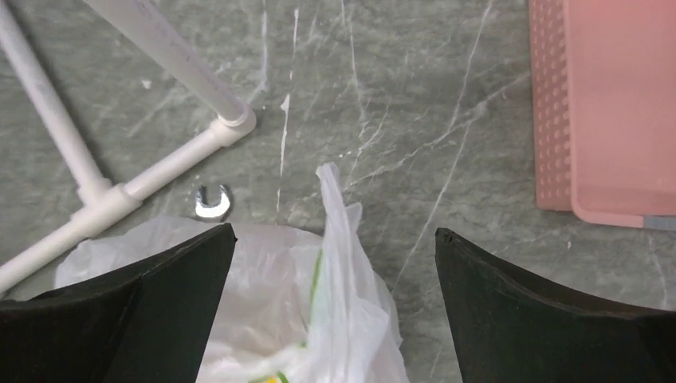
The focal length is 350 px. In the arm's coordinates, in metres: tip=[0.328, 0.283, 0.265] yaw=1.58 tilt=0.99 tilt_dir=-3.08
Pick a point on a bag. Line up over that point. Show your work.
Bag: pixel (324, 342)
Where the gripper would land: (347, 232)
Offset right in the image ≈ -0.014 m
Offset up in the image ≈ -0.070 m
Image right, in the arm's axes = (cos(yaw), sin(yaw)) = (cos(1.58), sin(1.58)) = (-0.009, 1.000)
Image up, in the arm's axes = (-sin(yaw), cos(yaw)) = (-1.000, -0.009)
Move = offset right · image right + offset up · image up = -0.014 · (-0.009, 1.000) + (-0.070) · (-1.000, -0.009) = (0.070, -0.013) m
Goal = tip + move = (0.328, 0.283) + (0.070, -0.013) = (0.398, 0.270) m
Length of the move = √(0.070² + (-0.013)²) = 0.071 m
Lined up before moving (within 0.02 m)? 0.071 ≥ 0.02, so no
